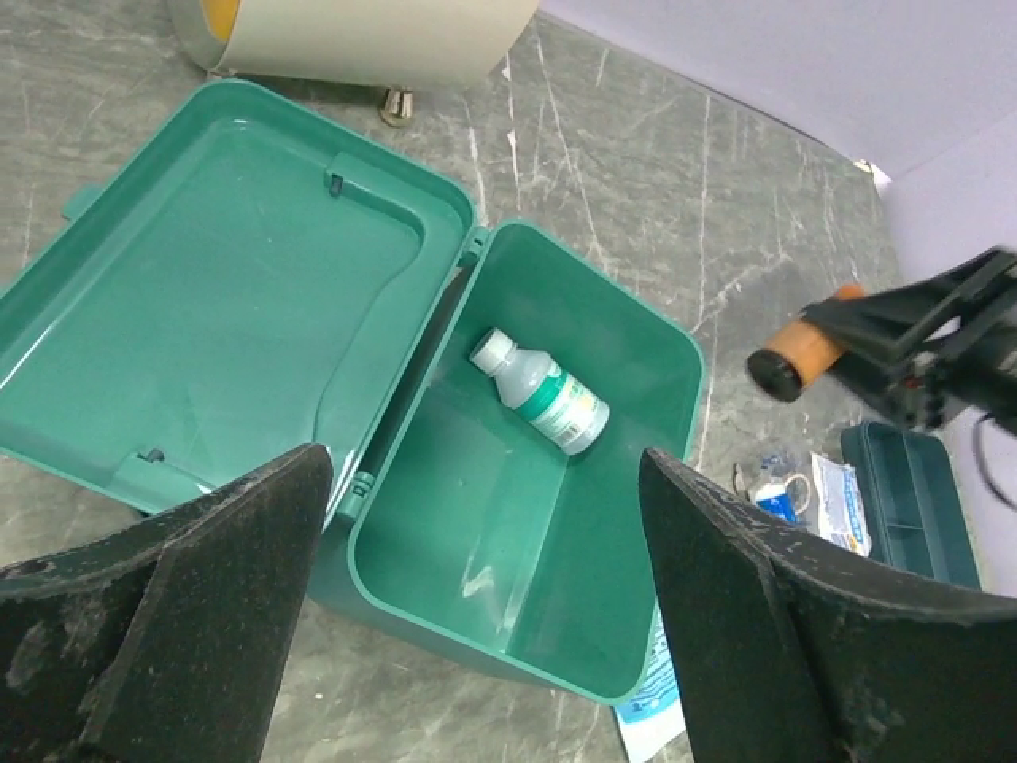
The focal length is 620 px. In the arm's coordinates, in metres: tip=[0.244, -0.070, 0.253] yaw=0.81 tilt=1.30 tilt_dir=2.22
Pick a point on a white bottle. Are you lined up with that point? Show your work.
White bottle: pixel (537, 390)
Going straight down, the gripper lands at: (362, 531)
Error right in the image ~ 0.132 m
Error up in the image ~ 0.115 m
Image right, in the arm's axes = (cos(yaw), sin(yaw)) = (cos(0.81), sin(0.81)) = (0.689, 0.724)
Image up, in the arm's axes = (-sin(yaw), cos(yaw)) = (-0.724, 0.689)
Move = error right * image right + error up * image up = 0.132 * (0.689, 0.724) + 0.115 * (-0.724, 0.689) = (0.008, 0.175) m
Target = tip + move = (0.244, -0.070) + (0.008, 0.175) = (0.252, 0.105) m
Distance to move = sqrt(0.008**2 + 0.175**2) = 0.175 m
Lined up (within 0.02 m)? 0.175 >= 0.02, so no
